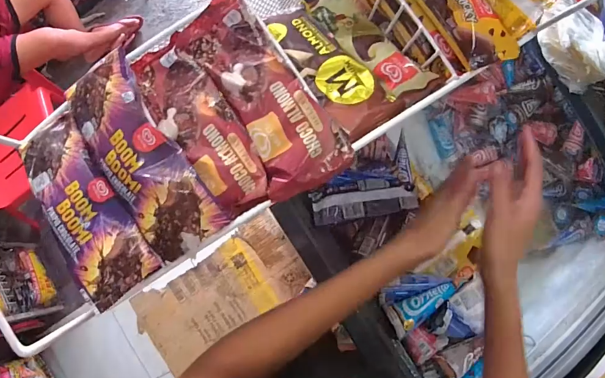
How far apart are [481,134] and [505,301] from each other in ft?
2.060

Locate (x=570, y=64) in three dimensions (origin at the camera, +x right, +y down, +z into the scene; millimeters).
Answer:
(432, -201, 465)

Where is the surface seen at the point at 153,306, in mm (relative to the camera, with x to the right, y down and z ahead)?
(-560, 443, 1296)

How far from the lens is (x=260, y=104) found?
0.285 m

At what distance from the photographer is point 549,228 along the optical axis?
29.45 inches

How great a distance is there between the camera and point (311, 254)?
0.496 m

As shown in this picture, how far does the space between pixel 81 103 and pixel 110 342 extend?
1422 millimetres

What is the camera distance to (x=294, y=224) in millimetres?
510

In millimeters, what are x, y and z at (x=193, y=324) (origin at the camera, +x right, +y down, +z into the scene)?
(-394, 494, 1269)

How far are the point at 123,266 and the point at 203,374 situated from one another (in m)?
0.112

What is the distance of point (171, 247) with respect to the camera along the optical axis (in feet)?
0.892

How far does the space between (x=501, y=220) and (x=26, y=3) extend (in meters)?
1.564

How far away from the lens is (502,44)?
290 mm

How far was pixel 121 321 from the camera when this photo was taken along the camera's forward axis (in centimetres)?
128.6

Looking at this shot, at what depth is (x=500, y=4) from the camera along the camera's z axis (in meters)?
0.279

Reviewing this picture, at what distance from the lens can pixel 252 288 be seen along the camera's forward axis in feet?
4.210

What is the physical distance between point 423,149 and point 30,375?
1.536m
